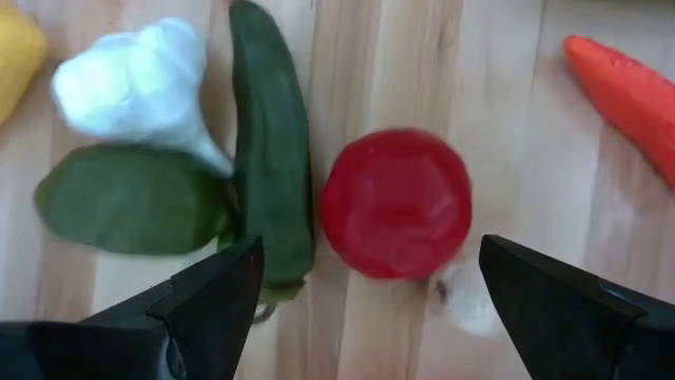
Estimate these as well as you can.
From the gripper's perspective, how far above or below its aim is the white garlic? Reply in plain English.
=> You need 5.3 cm up.
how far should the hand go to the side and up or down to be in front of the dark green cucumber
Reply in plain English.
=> The move is 4.0 cm left and 2.3 cm up.
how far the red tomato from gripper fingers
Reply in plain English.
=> The fingertips are 2.5 cm from the red tomato.
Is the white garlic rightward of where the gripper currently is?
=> No.
